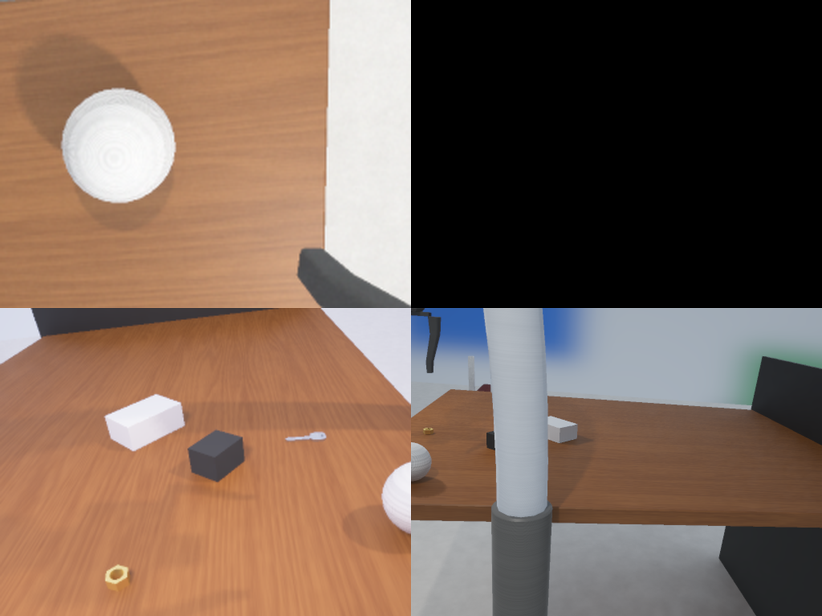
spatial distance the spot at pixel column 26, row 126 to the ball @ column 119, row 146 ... 0.093 m.
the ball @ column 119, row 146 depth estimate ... 0.257 m.
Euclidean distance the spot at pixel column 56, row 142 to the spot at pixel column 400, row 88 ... 0.906 m.
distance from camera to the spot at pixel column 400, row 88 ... 1.079 m.
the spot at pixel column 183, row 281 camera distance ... 0.349 m.
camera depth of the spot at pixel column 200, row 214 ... 0.339 m.
